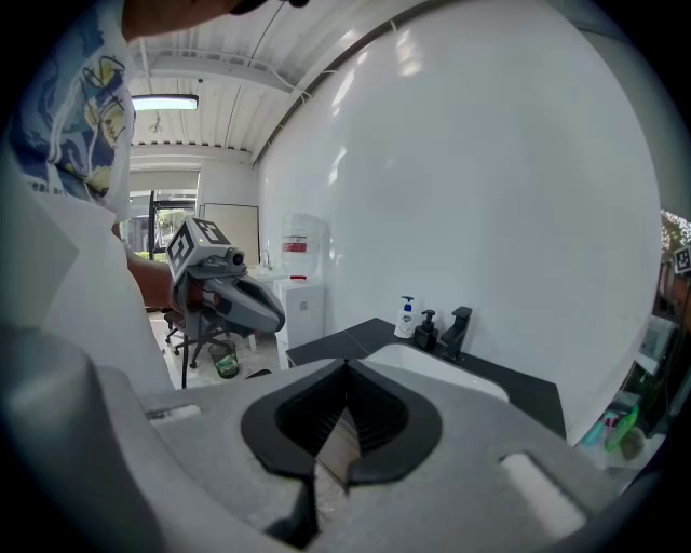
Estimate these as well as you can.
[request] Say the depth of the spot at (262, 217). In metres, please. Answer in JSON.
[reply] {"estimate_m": 2.134}
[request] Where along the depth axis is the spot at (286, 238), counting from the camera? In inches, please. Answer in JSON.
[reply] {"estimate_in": 36.9}
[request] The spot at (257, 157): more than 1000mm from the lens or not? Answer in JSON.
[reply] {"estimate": true}
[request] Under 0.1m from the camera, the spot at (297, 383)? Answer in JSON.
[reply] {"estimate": true}
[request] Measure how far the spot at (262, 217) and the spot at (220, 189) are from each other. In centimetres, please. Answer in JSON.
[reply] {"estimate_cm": 102.3}
